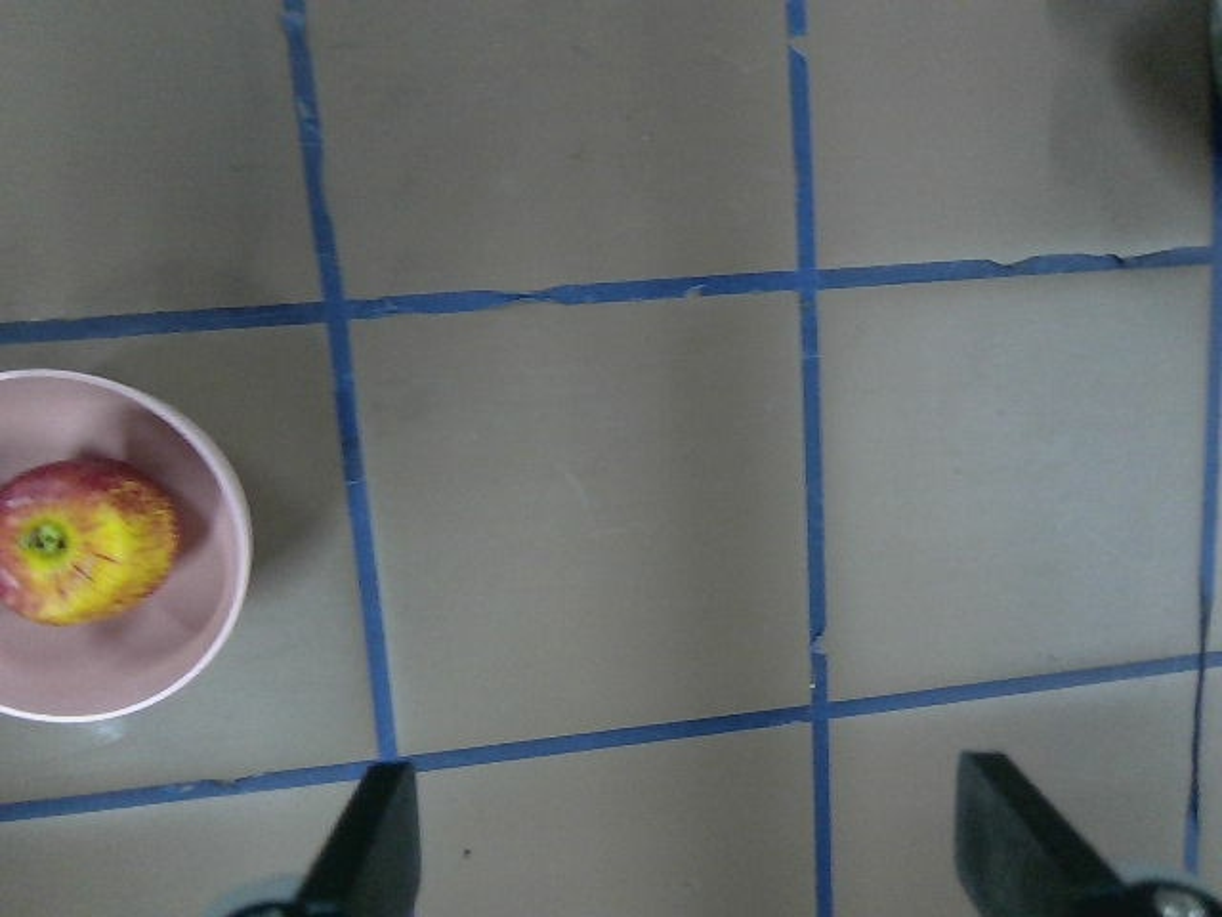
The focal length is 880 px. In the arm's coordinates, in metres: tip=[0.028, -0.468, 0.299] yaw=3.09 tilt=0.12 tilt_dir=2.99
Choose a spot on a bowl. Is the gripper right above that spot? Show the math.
Bowl: at (83, 673)
Where the gripper would land: (569, 511)
Gap right in the picture ≈ -0.223 m
Gap up in the picture ≈ -0.060 m
Picture right, in the arm's axes = (cos(yaw), sin(yaw)) = (cos(3.09), sin(3.09)) = (-0.999, 0.052)
Picture up, in the arm's axes = (-sin(yaw), cos(yaw)) = (-0.052, -0.999)
Move = gap right × picture right + gap up × picture up = -0.223 × (-0.999, 0.052) + (-0.060) × (-0.052, -0.999) = (0.226, 0.048) m
New position = tip + move = (0.028, -0.468) + (0.226, 0.048) = (0.254, -0.420) m
Length of the move = √(0.226² + 0.048²) = 0.231 m
Lined up (within 0.02 m)? 0.231 ≥ 0.02, so no
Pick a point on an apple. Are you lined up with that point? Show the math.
Apple: at (86, 524)
Where the gripper would land: (569, 511)
Gap right in the picture ≈ -0.202 m
Gap up in the picture ≈ 0.014 m
Picture right, in the arm's axes = (cos(yaw), sin(yaw)) = (cos(3.09), sin(3.09)) = (-0.999, 0.052)
Picture up, in the arm's axes = (-sin(yaw), cos(yaw)) = (-0.052, -0.999)
Move = gap right × picture right + gap up × picture up = -0.202 × (-0.999, 0.052) + 0.014 × (-0.052, -0.999) = (0.201, -0.024) m
New position = tip + move = (0.028, -0.468) + (0.201, -0.024) = (0.229, -0.492) m
Length of the move = √(0.201² + (-0.024)²) = 0.202 m
Lined up (within 0.02 m)? 0.202 ≥ 0.02, so no
